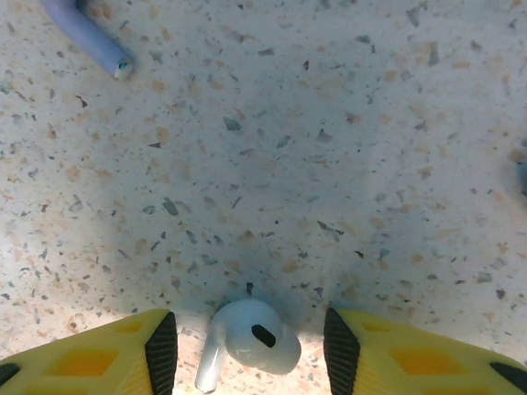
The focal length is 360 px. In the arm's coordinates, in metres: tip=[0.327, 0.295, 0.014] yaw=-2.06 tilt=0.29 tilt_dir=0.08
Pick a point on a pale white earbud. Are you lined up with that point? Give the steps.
Pale white earbud: at (247, 330)
Spot straight below the gripper: (250, 327)
Gap right in the picture ≈ 0.001 m
Gap up in the picture ≈ 0.005 m
Picture right, in the arm's axes = (cos(yaw), sin(yaw)) = (cos(-2.06), sin(-2.06)) = (-0.470, -0.883)
Picture up, in the arm's axes = (-sin(yaw), cos(yaw)) = (0.883, -0.470)
Move = gap right × picture right + gap up × picture up = 0.001 × (-0.470, -0.883) + 0.005 × (0.883, -0.470) = (0.004, -0.003) m
Target = tip + move = (0.327, 0.295) + (0.004, -0.003) = (0.331, 0.292) m
Distance to move = √(0.004² + (-0.003)²) = 0.005 m
Lined up (within 0.02 m)? 0.005 < 0.02, so yes
